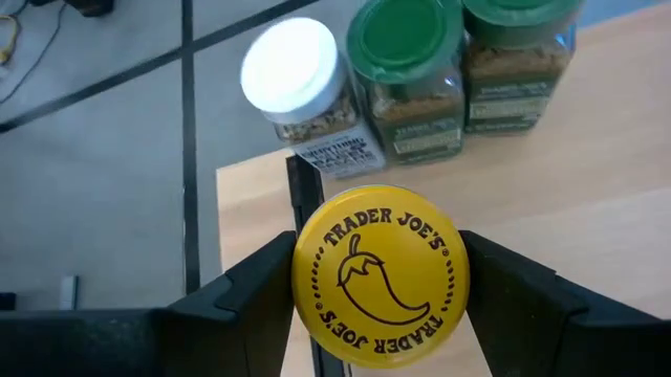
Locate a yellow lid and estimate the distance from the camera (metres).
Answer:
(380, 278), 0.085 metres

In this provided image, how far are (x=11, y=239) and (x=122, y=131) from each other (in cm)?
84.6

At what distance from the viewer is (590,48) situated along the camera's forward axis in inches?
7.91

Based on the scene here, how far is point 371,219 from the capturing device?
0.09 metres

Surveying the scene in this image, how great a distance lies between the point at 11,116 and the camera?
2001 millimetres

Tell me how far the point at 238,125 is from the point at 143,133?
0.54 m

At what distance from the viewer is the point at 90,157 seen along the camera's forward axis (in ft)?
5.59

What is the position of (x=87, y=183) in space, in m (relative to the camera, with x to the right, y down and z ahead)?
(-1.249, -0.041, 1.671)

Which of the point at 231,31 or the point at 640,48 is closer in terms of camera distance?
the point at 640,48

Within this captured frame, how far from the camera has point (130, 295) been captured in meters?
1.44

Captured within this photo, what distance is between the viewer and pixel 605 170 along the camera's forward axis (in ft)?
0.61

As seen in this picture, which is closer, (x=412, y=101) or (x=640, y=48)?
(x=412, y=101)

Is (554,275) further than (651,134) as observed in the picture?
No

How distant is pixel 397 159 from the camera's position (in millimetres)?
206

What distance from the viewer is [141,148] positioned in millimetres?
1608

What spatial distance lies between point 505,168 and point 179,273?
1.44 metres

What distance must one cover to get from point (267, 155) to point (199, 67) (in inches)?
55.61

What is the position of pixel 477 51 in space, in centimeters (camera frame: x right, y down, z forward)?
(5.6, -5.7, 13.6)
